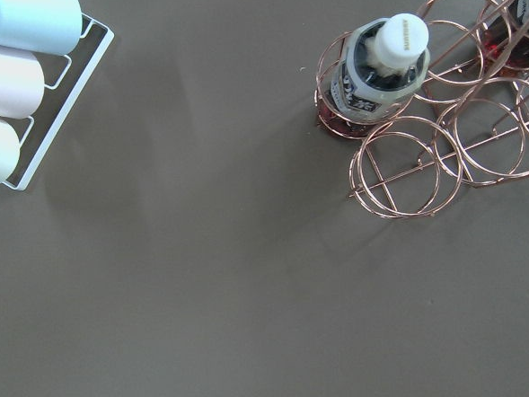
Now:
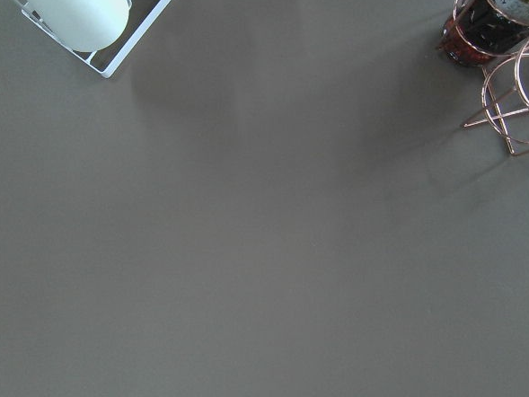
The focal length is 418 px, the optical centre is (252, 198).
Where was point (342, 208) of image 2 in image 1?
[249, 287]
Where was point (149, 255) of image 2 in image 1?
[81, 352]
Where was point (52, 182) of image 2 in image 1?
out of view
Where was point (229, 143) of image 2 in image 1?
[140, 238]
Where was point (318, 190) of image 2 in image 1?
[225, 273]
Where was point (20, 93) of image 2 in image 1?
out of view
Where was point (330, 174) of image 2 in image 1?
[235, 256]
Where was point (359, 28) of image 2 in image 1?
[245, 113]
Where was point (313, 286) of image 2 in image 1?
[231, 362]
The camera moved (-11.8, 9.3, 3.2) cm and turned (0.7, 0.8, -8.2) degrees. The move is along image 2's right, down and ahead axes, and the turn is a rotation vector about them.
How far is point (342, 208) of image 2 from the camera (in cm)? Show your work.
Match in image 1: (249, 287)
Lens distortion: small
Corrected for the turn = (249, 287) rotated by (-0.7, -0.8, 8.2) degrees = (230, 291)
Shift in x = 230 − 342 = -112 px
Pixels from centre = 230 − 252 = -22 px
Depth = (focal length × move right − pixels from centre × move ahead) ÷ shift = (418 × (-11.8) − (-22) × 3.2) ÷ (-112) = (-4932.4 − (-70.4)) ÷ (-112) = -4862 ÷ (-112) = 43.4 cm
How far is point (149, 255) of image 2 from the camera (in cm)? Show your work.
Match in image 1: (81, 352)
Lens distortion: small
Corrected for the turn = (81, 352) rotated by (-0.7, -0.8, 8.2) degrees = (53, 332)
Shift in x = 53 − 149 = -96 px
Pixels from centre = 53 − 252 = -199 px
Depth = (focal length × move right − pixels from centre × move ahead) ÷ shift = (418 × (-11.8) − (-199) × 3.2) ÷ (-96) = (-4932.4 − (-636.8)) ÷ (-96) = -4295.6 ÷ (-96) = 44.7 cm
